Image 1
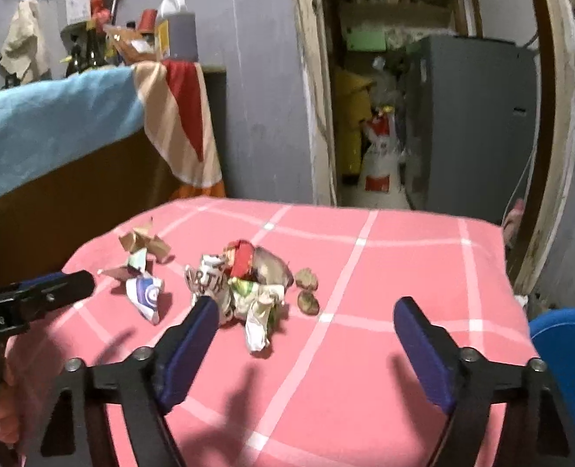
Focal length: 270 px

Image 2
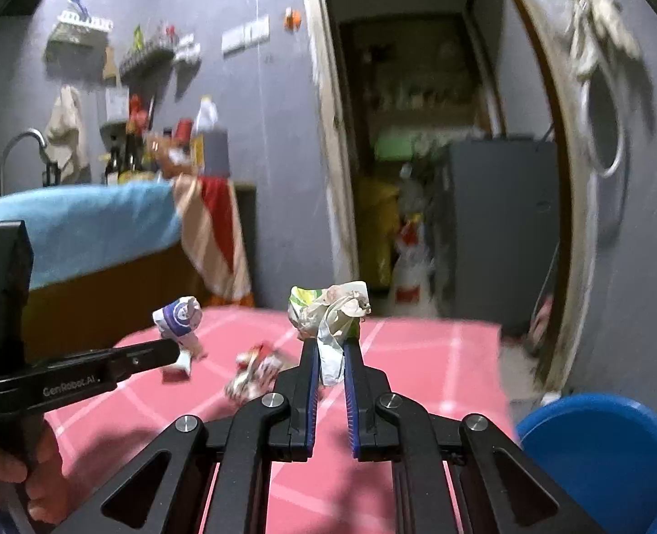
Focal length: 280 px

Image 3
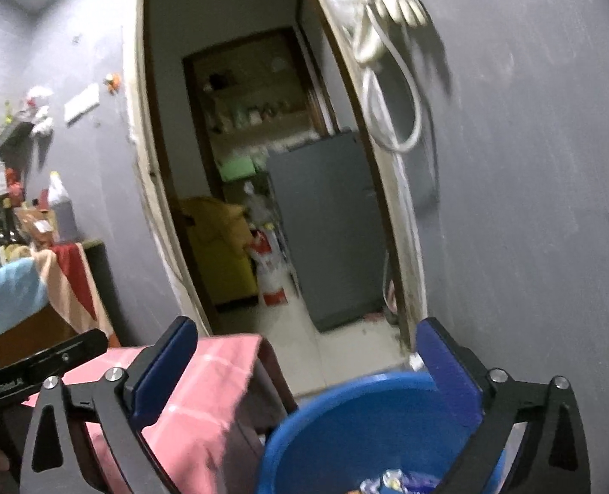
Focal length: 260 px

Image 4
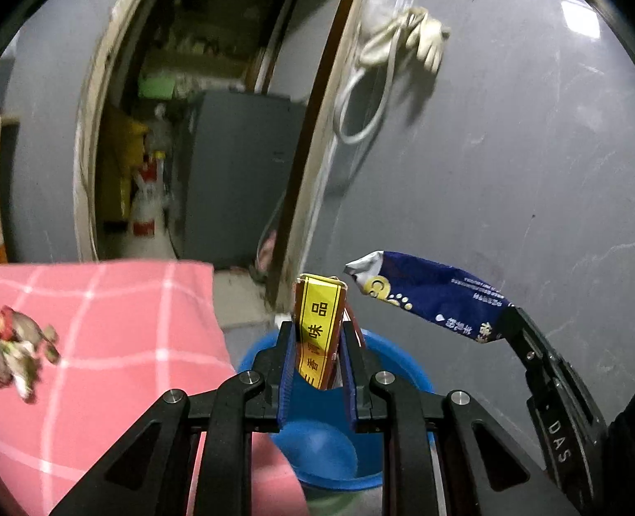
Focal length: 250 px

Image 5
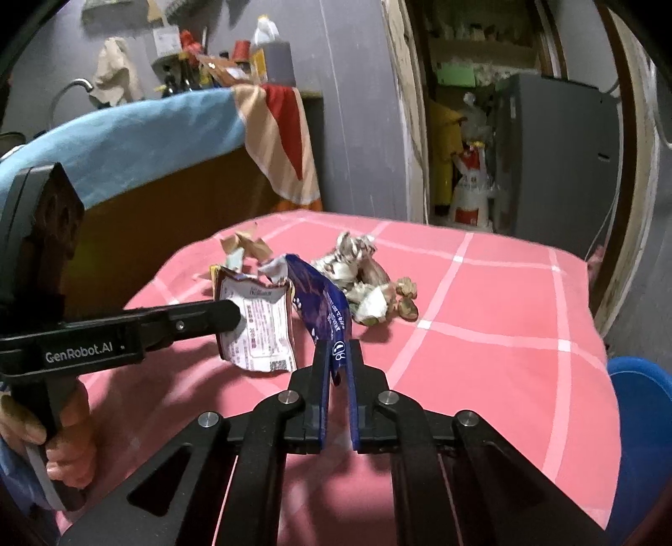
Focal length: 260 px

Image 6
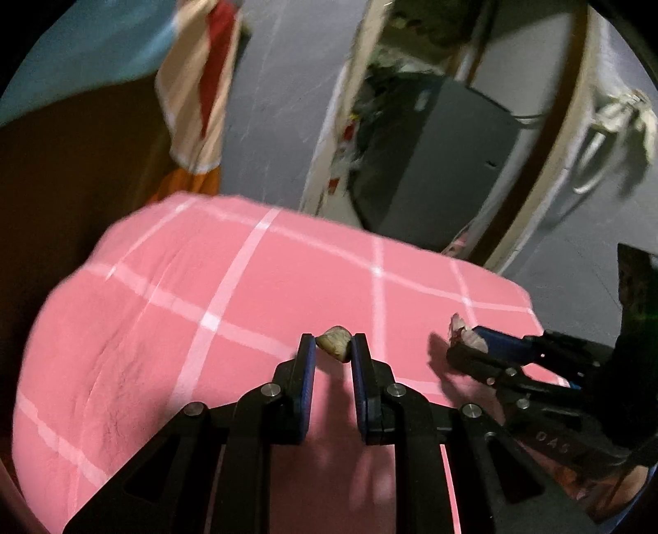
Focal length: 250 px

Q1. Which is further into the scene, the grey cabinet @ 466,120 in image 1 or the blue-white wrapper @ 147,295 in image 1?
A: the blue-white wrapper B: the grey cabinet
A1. B

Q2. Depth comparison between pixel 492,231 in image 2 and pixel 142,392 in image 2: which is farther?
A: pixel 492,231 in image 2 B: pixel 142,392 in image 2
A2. A

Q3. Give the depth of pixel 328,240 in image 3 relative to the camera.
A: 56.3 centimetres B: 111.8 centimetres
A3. B

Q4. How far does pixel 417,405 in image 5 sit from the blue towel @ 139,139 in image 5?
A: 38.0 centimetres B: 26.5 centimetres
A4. A

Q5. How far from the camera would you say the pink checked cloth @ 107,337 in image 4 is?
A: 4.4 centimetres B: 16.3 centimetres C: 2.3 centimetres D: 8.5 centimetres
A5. B

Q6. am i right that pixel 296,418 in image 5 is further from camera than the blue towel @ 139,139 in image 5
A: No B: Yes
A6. A

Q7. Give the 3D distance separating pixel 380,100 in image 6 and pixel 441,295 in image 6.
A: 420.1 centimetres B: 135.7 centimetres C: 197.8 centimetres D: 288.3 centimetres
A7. B

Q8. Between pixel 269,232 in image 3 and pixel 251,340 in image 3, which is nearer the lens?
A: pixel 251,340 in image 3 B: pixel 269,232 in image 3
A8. A

